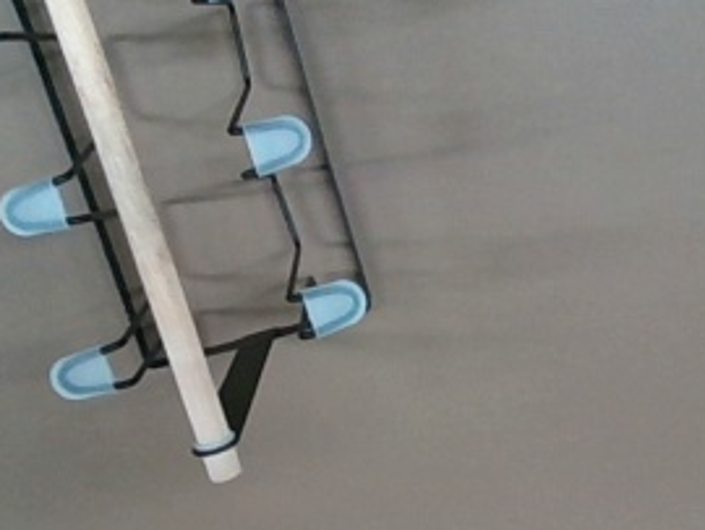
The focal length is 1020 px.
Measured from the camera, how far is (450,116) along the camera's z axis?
0.552 meters

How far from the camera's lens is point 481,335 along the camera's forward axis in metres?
0.577

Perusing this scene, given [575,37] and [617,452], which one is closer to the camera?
[575,37]

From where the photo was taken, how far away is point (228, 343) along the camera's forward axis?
577 millimetres

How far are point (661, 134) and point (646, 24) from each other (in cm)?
5.8

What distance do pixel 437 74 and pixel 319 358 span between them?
0.171 meters

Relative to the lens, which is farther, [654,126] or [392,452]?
[392,452]

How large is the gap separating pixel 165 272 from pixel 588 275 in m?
0.270

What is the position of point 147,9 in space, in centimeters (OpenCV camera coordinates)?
(-10.4, -13.0, 54.3)

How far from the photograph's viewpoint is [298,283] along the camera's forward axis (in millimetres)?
573

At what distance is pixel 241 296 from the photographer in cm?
57.5

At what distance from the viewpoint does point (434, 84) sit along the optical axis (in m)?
0.549

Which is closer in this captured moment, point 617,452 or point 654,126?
point 654,126

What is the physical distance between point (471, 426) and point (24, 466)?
264 millimetres

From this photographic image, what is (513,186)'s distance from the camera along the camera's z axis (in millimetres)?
559

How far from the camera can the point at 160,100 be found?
55.3 cm

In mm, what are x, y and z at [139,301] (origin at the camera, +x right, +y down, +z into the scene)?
(-118, 22, 575)

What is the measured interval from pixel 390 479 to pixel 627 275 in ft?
0.602

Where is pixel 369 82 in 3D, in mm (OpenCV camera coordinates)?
(10, -95, 549)

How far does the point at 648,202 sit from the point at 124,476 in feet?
1.124

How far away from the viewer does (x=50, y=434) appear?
1.950 feet
